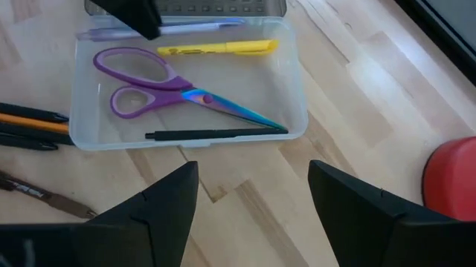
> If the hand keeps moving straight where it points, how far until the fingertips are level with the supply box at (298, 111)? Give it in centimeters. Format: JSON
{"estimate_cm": 14.5}
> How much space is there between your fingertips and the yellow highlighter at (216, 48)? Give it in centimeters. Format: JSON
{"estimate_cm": 19.6}
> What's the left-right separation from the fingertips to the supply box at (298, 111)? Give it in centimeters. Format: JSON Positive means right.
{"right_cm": 5.2}
